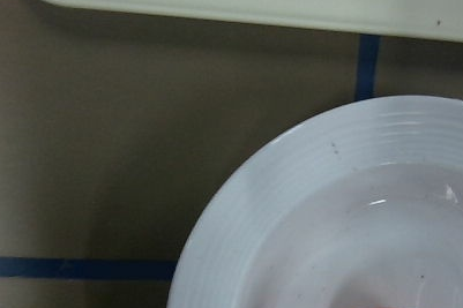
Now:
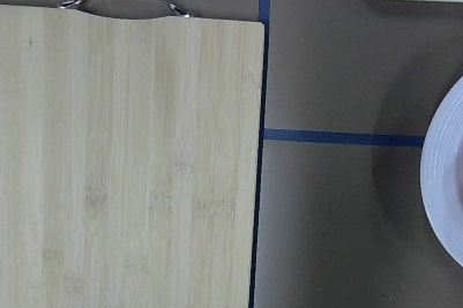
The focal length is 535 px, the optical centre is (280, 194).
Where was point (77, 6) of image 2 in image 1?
out of view
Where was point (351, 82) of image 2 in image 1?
[24, 161]
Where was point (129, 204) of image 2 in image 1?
out of view
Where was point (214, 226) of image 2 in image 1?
out of view
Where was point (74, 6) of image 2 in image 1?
out of view
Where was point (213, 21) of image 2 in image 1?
out of view
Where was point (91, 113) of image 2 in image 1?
out of view
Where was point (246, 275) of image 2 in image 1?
out of view
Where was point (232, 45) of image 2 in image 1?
out of view
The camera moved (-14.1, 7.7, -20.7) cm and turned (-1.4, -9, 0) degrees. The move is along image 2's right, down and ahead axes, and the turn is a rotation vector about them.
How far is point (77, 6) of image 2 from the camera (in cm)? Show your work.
Same point in image 1: out of view, so can't triangulate
Estimated depth: about 45.8 cm
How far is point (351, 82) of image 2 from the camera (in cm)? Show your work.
Same point in image 1: (24, 161)
Lens distortion: small
With the camera's turn undone = (24, 161) rotated by (1.4, 9, 0) degrees = (120, 150)
Parallax in x = 120 - 351 = -231 px
Pixels from centre = 120 - 280 = -160 px
Depth = (focal length * move right - pixels from centre * move ahead) / parallax = (535 * (-14.1) - (-160) * (-20.7)) / (-231) = (-7543.5 - 3312) / (-231) = -10855.5 / (-231) = 47.0 cm
